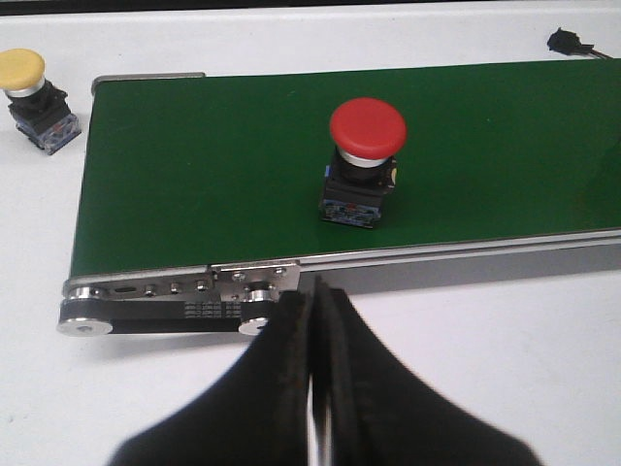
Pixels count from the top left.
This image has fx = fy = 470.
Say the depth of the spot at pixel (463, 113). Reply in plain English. The depth at the spot at pixel (463, 113) is 0.344 meters.
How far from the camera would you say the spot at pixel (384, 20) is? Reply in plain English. Looking through the camera, the spot at pixel (384, 20) is about 0.499 meters away.
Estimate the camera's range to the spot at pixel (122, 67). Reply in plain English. The image puts the spot at pixel (122, 67) at a depth of 0.441 meters.
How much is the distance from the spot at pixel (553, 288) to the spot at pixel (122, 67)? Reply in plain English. As the crow flies, the spot at pixel (553, 288) to the spot at pixel (122, 67) is 0.408 meters.
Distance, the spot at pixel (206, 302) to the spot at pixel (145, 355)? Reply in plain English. As the crow flies, the spot at pixel (206, 302) to the spot at pixel (145, 355) is 0.072 meters.
